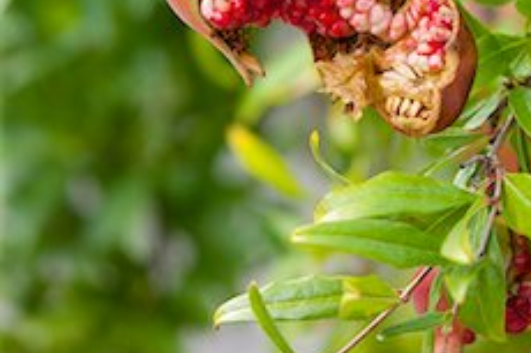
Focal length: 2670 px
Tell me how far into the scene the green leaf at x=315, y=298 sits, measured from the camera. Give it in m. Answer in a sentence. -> From where the picture was taken, the green leaf at x=315, y=298 is about 0.880 m away.
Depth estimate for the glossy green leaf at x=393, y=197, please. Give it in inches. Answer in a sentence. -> Relative to the camera, the glossy green leaf at x=393, y=197 sits at a depth of 33.3 in.
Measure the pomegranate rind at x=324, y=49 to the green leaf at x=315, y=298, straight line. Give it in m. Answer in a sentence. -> A string stretched from the pomegranate rind at x=324, y=49 to the green leaf at x=315, y=298 would measure 0.082 m.
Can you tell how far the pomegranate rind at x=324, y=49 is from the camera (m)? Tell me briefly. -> The depth of the pomegranate rind at x=324, y=49 is 0.878 m.
